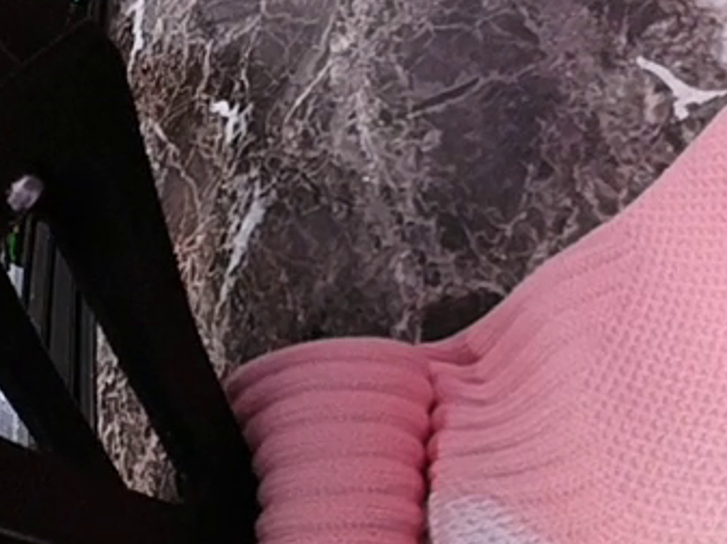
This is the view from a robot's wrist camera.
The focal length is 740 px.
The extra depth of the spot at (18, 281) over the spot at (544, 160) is 211 mm.
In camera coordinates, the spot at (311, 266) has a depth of 152 mm.
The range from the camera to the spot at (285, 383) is 108 mm.
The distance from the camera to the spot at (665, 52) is 102 mm.
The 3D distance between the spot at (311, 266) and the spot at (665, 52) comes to 81 mm.
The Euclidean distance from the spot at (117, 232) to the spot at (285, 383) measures 34 mm.
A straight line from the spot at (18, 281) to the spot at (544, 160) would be 287 mm long.
